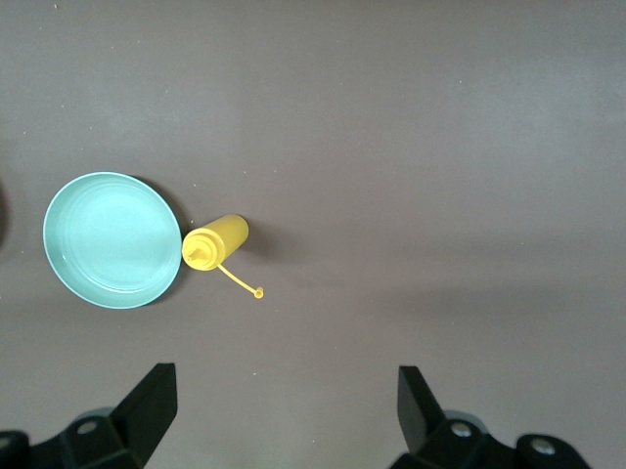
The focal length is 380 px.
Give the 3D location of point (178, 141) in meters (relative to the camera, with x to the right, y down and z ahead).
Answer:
(-0.191, -0.133, 0.527)

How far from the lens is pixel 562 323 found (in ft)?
1.853

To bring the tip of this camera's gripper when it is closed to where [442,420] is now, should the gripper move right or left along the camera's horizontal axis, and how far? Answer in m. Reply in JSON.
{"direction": "right", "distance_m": 0.049}

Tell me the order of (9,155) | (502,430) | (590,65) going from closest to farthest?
1. (590,65)
2. (9,155)
3. (502,430)

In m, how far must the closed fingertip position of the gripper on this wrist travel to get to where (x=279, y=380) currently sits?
0.465

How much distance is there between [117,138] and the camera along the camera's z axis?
1.735 feet

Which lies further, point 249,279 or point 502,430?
point 502,430

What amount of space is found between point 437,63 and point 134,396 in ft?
1.706

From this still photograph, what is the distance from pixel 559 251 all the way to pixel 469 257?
131 millimetres

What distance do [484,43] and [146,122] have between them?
0.469m

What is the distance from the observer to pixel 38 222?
1.823ft

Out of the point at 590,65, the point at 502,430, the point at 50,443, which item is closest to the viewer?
the point at 50,443

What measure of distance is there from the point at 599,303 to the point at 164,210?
2.127 ft

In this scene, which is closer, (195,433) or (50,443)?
(50,443)

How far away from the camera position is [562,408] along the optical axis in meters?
0.592

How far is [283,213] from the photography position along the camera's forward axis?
21.38 inches

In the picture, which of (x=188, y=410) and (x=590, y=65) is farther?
(x=188, y=410)

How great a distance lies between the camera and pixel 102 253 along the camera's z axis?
55.7cm

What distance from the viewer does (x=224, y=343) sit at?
1.920 feet

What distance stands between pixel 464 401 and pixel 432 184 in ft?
1.139

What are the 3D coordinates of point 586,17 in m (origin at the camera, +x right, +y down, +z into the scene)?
(0.349, -0.283, 0.484)

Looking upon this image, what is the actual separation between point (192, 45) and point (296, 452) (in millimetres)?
639

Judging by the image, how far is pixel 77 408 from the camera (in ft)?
2.016

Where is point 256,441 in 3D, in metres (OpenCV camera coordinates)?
(-0.096, 0.337, 0.618)

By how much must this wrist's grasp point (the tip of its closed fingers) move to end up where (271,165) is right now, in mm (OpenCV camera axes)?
(-51, -159, 367)

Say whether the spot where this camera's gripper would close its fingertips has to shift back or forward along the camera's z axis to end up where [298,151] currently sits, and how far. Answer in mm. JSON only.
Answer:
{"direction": "forward", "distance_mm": 362}

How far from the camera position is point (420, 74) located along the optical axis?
1.647 ft
